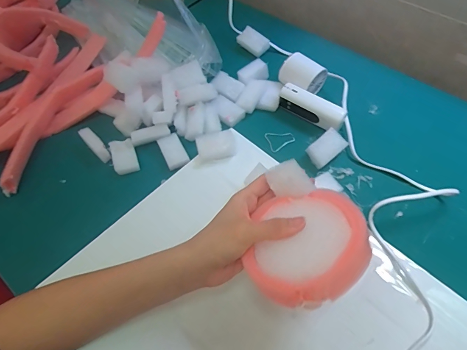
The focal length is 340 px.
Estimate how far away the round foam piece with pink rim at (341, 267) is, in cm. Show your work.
Opposite edges: (242, 256), (371, 256)
Physical size: about 10.7 cm
Apparent size = 371 - 242 = 129 px
Depth = focal length * physical size / apparent size = 340 * 10.7 / 129 = 28.2 cm
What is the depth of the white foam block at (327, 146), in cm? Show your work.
Opposite edges: (311, 161), (341, 135)
Physical size: about 5.3 cm
Apparent size = sqrt((341 - 311)^2 + (161 - 135)^2) = 40 px
Depth = focal length * physical size / apparent size = 340 * 5.3 / 40 = 45.0 cm
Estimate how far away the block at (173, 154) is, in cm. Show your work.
Opposite edges: (166, 136), (181, 167)
Physical size: about 4.7 cm
Apparent size = sqrt((181 - 166)^2 + (167 - 136)^2) = 34 px
Depth = focal length * physical size / apparent size = 340 * 4.7 / 34 = 47.0 cm
